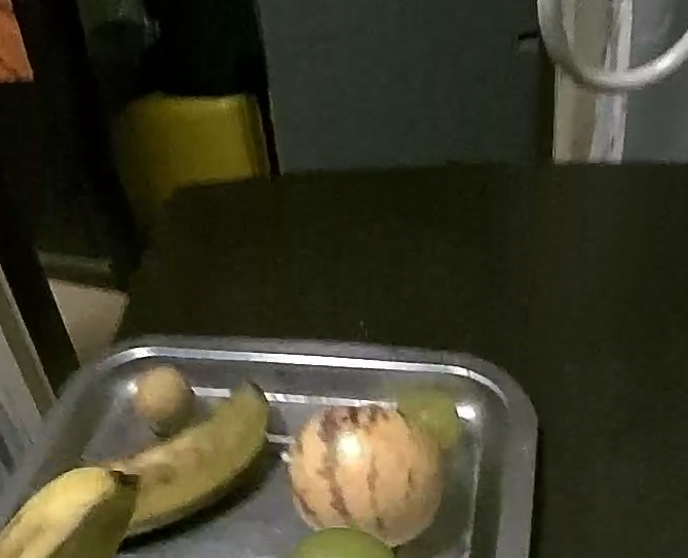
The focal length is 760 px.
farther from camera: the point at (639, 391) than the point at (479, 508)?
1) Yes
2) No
1)
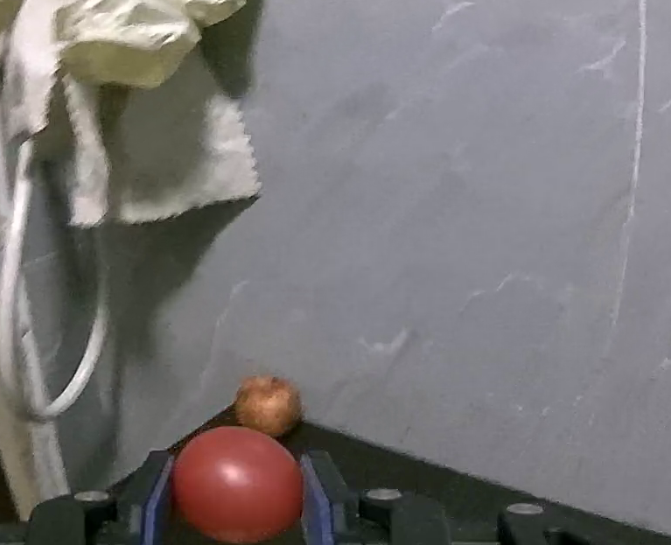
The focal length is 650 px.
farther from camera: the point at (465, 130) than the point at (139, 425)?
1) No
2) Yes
1)
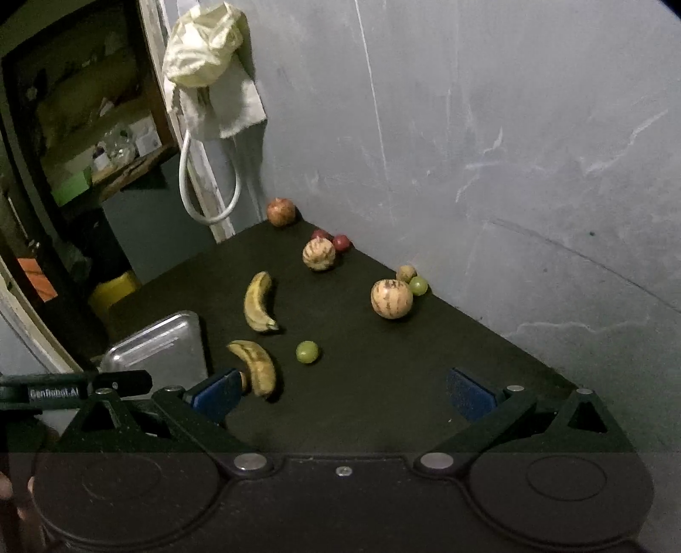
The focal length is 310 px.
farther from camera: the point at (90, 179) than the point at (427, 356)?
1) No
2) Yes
2)
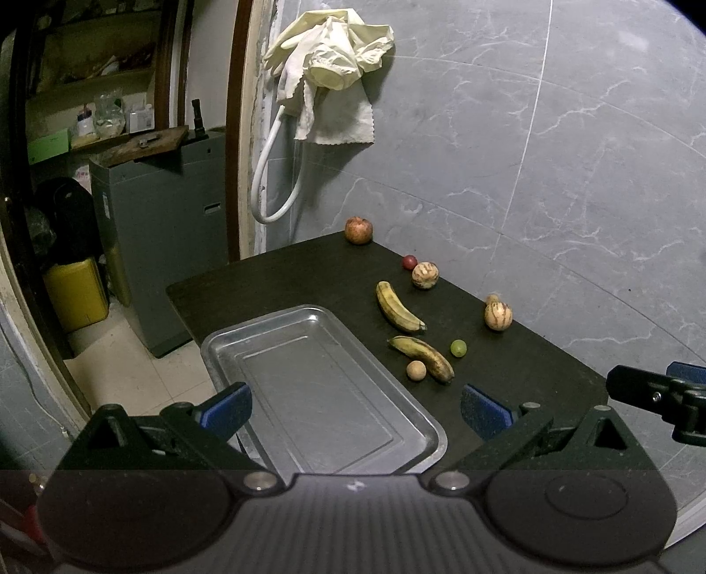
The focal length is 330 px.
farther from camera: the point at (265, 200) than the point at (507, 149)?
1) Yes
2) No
1)
